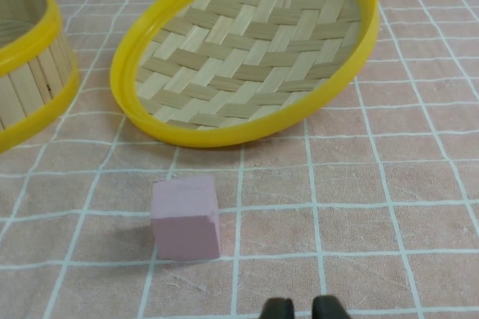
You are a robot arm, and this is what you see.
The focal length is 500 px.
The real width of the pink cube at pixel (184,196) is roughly 1.4 inches.
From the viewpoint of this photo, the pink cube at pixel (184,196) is 10.9 inches away.
